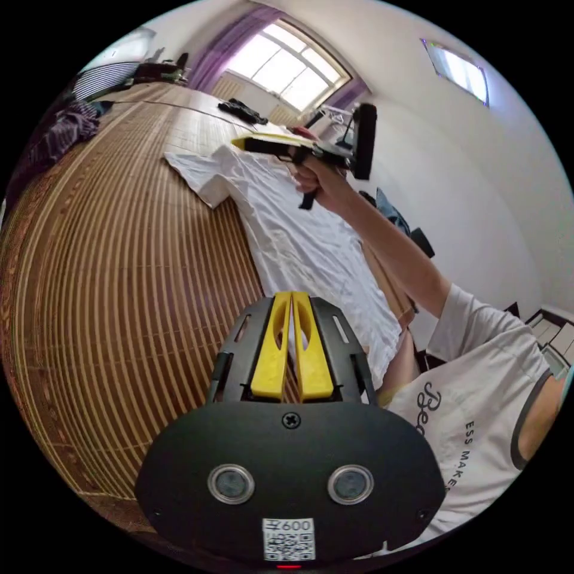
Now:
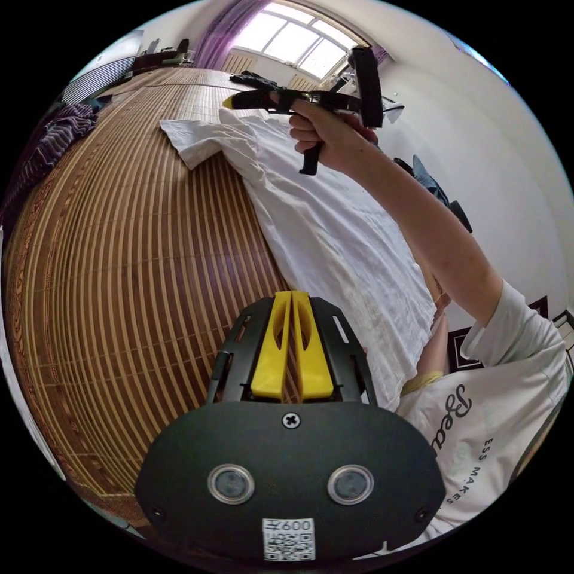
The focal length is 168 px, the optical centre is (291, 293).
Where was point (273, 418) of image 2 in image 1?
on the gripper
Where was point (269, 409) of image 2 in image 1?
on the gripper
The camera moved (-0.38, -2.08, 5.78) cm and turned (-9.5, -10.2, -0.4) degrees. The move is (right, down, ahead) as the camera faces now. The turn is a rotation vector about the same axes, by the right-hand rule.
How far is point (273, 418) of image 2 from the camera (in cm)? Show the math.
Match in image 1: it moves with the camera, so can't triangulate
Depth by eye ≈ 4.6 cm
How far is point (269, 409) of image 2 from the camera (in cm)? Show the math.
Match in image 1: it moves with the camera, so can't triangulate
Depth by eye ≈ 4.9 cm
